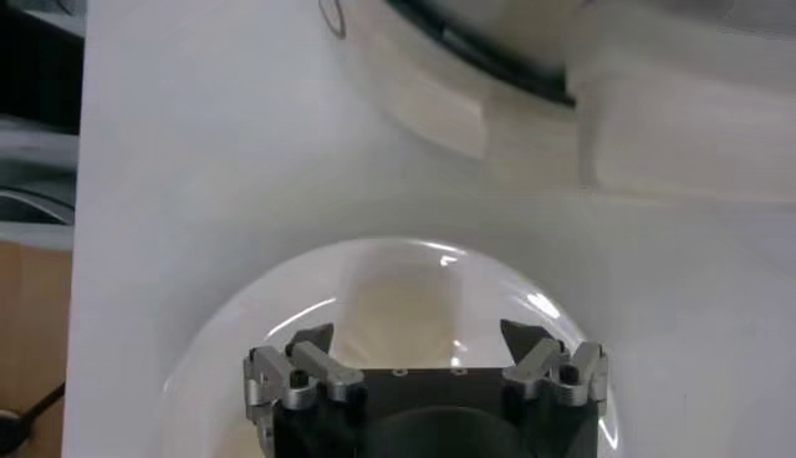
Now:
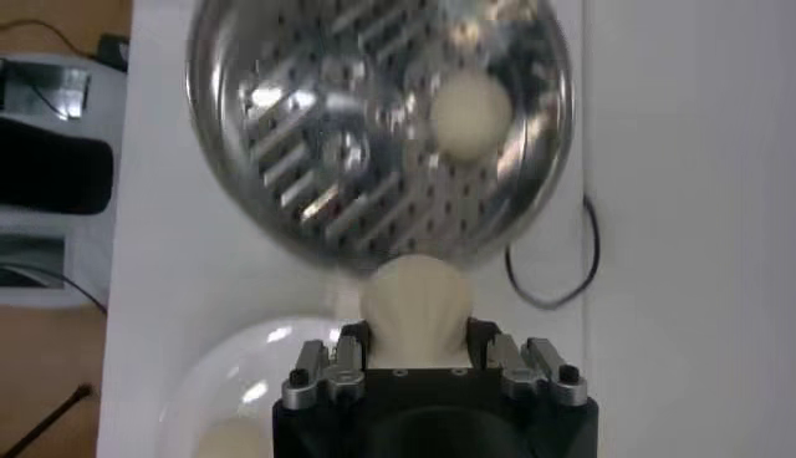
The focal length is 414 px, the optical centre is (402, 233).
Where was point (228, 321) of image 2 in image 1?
[270, 245]
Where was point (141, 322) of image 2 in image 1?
[127, 240]
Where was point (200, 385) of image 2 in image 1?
[224, 350]
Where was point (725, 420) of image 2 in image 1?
out of view
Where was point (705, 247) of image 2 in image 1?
out of view
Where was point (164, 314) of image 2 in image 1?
[165, 227]
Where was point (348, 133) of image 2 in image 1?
out of view
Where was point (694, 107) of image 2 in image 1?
out of view
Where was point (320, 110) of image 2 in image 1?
out of view
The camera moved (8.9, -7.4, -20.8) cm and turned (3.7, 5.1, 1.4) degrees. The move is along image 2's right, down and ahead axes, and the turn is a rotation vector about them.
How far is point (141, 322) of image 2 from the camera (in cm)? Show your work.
Match in image 1: (127, 240)
Lens distortion: small
Without the rotation = (127, 240) rotated by (-3.7, -5.1, -1.4) degrees = (70, 276)
Parallax in x = 70 − 141 = -71 px
Pixels from centre = 70 − 402 = -332 px
Depth = (focal length × move right − pixels from centre × move ahead) / parallax = (414 × 8.9 − (-332) × (-20.8)) / (-71) = (3684.6 − 6905.6) / (-71) = -3221 / (-71) = 45.4 cm
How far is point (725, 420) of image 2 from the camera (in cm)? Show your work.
Match in image 1: out of view, so can't triangulate
Depth ≈ 57.4 cm
